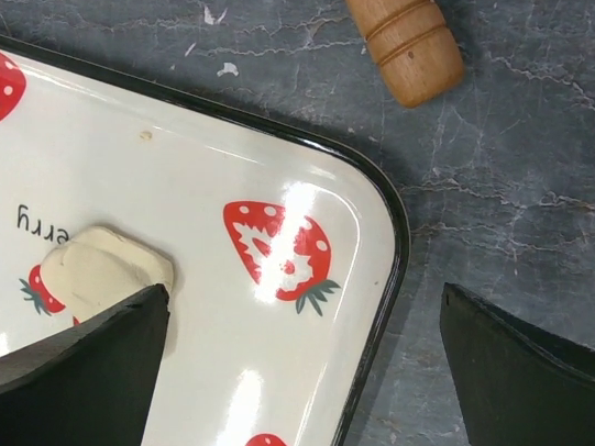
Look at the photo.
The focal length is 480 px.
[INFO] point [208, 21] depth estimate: 0.223 m
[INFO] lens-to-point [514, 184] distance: 0.191 m
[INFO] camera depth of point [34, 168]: 0.280 m
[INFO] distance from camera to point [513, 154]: 0.188 m
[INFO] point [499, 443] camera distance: 0.100 m
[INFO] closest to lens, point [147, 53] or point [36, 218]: point [147, 53]
